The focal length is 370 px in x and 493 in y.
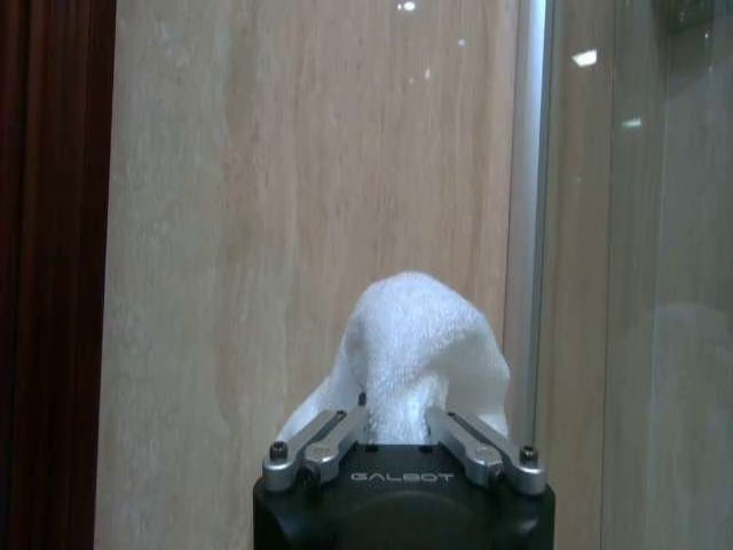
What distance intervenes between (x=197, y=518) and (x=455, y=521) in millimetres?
276

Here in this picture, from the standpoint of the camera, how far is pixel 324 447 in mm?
134

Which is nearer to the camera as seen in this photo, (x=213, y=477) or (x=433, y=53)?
(x=213, y=477)

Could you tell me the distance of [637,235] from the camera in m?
0.48

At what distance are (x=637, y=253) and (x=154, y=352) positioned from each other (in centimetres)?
55.1

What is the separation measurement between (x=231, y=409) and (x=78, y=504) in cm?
10.9

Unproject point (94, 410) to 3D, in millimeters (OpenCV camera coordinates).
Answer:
(-179, 65, 241)

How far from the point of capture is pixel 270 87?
1.087 feet

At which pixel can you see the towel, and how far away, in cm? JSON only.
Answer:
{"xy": [417, 356], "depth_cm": 16.4}

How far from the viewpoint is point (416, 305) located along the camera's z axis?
0.18 metres

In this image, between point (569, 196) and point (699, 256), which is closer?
point (699, 256)

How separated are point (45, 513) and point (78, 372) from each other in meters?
0.07

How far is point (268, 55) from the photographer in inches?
12.96

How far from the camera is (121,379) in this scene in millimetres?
269

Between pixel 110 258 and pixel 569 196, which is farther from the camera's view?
pixel 569 196

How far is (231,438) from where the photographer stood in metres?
0.32

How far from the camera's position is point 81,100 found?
9.22 inches

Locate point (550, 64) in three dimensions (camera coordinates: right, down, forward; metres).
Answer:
(0.276, -0.246, 0.572)
